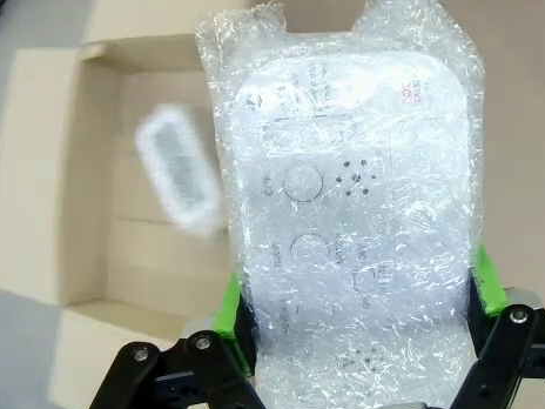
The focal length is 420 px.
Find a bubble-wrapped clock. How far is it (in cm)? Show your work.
Pixel: (342, 200)
Edges: (229, 221), (480, 178)
Size in pixels = √((480 - 229)² + (221 - 178)²) = 255 px
Real size ≈ 7.4 cm
Distance = focal length · real size / size in pixels = 420 · 7.4 / 255 = 12.2 cm
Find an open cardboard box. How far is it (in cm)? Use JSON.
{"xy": [42, 165], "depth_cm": 46.3}
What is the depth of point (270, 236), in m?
0.117
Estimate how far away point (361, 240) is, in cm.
11.8
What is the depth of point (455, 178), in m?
0.117
